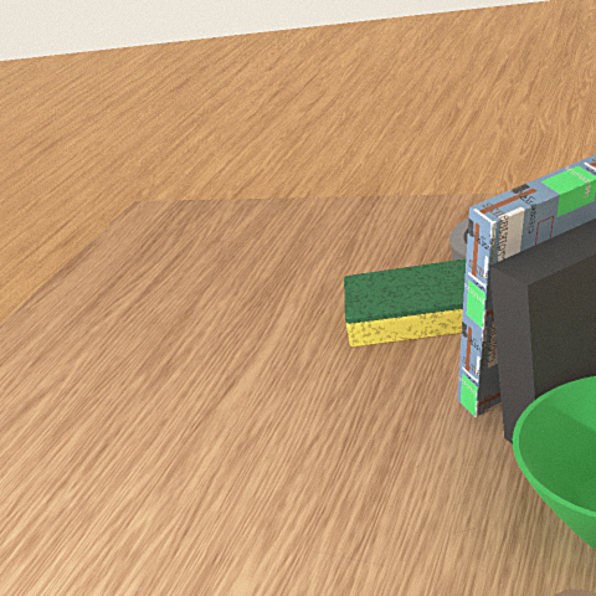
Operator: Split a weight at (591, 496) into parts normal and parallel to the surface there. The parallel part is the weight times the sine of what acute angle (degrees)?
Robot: 0
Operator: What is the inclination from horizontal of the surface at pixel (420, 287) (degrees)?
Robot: 0
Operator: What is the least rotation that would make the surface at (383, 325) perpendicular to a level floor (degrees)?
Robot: 2
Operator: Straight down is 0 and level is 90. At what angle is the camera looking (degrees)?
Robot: 61
